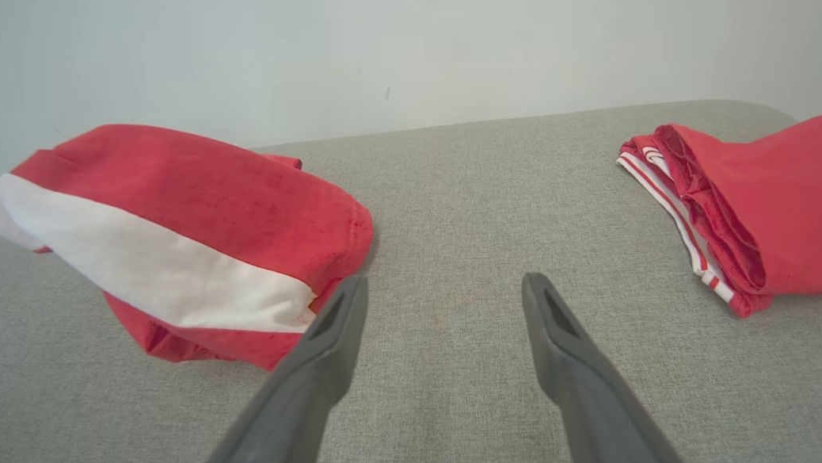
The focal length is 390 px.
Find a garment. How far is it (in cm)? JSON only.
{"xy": [216, 240], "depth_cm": 18.4}
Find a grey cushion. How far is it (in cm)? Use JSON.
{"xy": [804, 397], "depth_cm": 17.9}
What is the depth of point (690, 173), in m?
0.260
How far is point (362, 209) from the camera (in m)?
0.267
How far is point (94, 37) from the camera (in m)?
0.528
